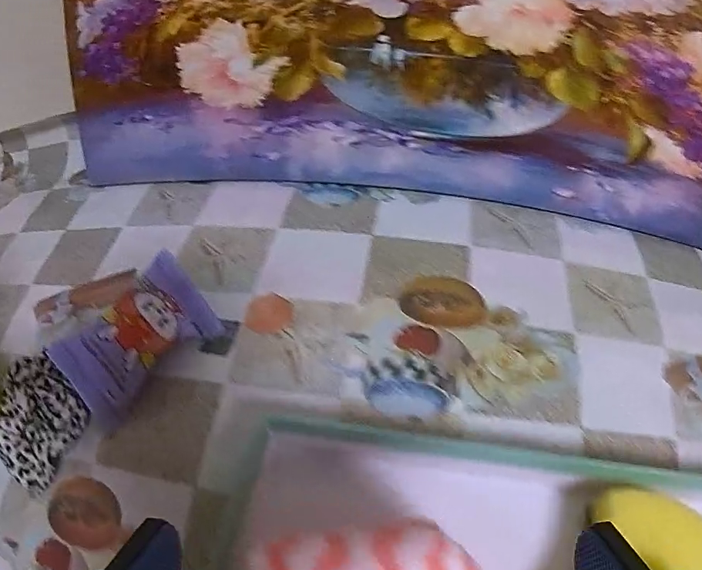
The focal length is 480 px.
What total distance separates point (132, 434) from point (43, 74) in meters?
0.450

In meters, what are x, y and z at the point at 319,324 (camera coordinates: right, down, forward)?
(-0.018, 0.023, 0.276)

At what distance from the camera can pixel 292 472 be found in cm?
21.5

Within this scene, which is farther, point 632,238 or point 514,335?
point 632,238

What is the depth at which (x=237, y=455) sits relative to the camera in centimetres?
22.6

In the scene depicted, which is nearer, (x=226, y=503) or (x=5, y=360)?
(x=226, y=503)

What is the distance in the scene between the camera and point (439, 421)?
0.233 m

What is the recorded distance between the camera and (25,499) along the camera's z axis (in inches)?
8.27

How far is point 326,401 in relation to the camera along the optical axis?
0.801 ft

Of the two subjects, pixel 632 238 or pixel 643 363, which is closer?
pixel 643 363

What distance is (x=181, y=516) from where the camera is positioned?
8.10 inches

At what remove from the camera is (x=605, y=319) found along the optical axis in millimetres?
271

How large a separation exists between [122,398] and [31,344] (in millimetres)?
112

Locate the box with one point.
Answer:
(520, 446)

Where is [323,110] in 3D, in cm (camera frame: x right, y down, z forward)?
(-2.1, -12.9, 33.0)

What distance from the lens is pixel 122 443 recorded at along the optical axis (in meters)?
0.232

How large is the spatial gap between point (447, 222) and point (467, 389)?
13.2cm

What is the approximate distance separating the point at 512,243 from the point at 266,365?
0.184m
